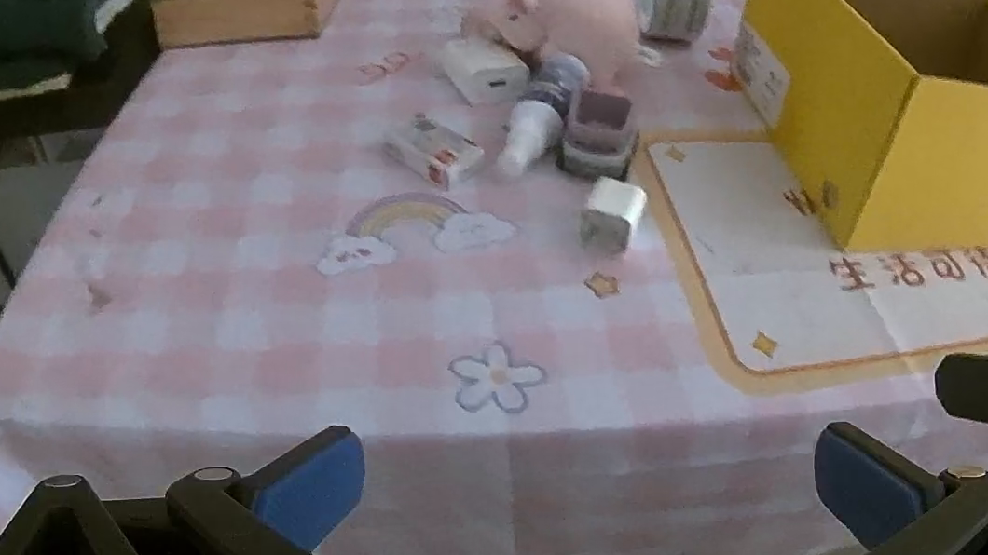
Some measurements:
1. Asked which side of the white plug adapter the small printed packet @ [436, 152] is on, which answer would be the truth, right or left?
Left.
2. Seen from the camera, which direction should I sweep my arm to get from the small printed packet @ [436, 152] over to the white plug adapter: left or right?
Right.
